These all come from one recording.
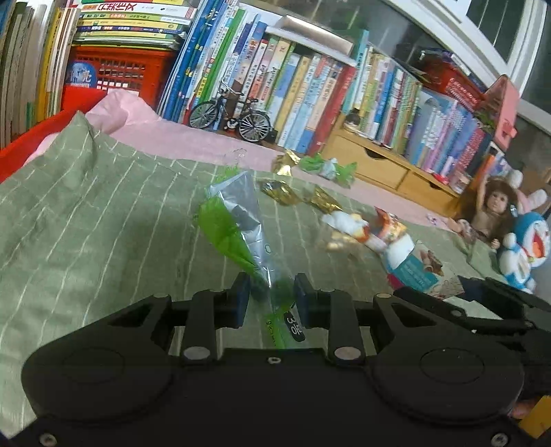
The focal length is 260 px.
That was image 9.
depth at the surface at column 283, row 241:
0.29 meters
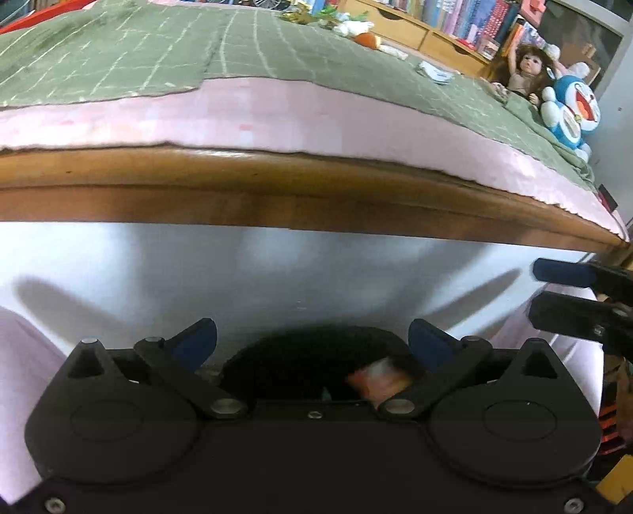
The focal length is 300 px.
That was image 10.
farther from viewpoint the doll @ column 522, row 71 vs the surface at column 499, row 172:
The doll @ column 522, row 71
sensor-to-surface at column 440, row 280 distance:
0.34 meters
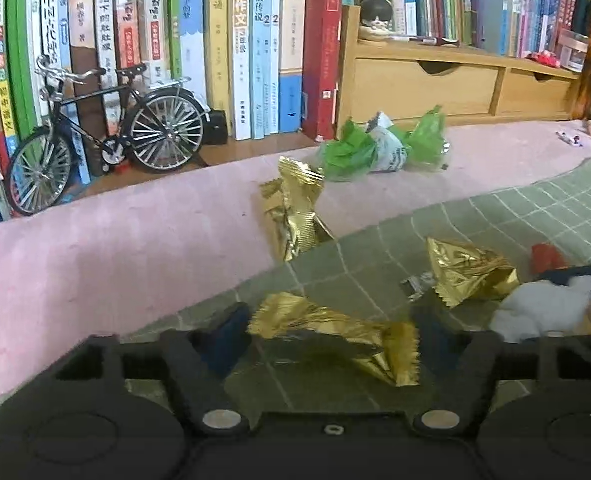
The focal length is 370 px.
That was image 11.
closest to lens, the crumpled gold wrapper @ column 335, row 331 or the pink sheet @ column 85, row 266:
The crumpled gold wrapper
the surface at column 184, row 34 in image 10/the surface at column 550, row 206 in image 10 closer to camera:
The surface at column 184, row 34 in image 10
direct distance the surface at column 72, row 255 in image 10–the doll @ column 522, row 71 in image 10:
0.99 meters
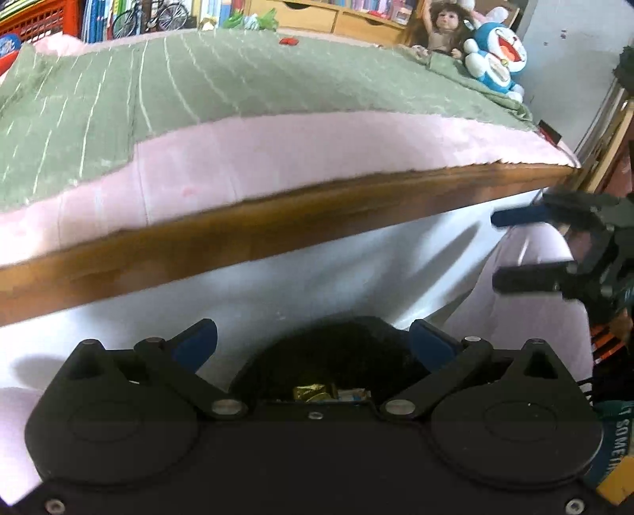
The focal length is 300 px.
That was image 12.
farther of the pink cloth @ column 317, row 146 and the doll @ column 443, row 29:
The doll
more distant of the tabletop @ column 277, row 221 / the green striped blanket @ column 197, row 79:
The green striped blanket
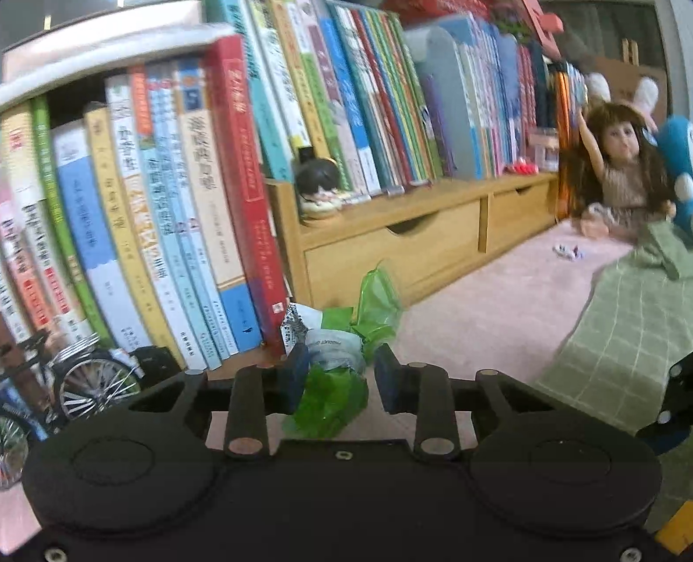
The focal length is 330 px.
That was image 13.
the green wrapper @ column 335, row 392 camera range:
0.14 meters
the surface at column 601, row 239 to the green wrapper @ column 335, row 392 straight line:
0.46 meters
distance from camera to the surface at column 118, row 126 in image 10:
0.10 meters
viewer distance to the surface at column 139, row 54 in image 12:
0.27 meters
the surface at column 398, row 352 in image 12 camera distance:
0.39 meters
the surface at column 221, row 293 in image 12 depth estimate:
0.25 meters
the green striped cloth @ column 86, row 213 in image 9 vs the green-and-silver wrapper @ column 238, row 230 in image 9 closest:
The green-and-silver wrapper
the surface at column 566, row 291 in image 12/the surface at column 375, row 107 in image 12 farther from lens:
The surface at column 375, row 107 in image 12
